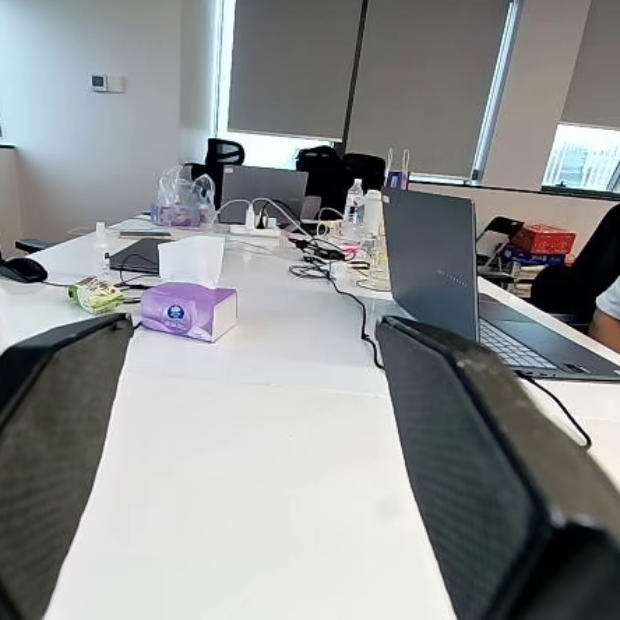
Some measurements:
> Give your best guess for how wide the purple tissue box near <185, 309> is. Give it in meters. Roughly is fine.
0.08 meters
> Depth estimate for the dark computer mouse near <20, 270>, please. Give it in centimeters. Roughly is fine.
79 centimeters
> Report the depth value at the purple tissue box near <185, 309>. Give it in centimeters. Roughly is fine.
61 centimeters
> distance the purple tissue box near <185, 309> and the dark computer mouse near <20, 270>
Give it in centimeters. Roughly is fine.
39 centimeters
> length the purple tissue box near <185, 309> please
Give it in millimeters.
143 millimeters
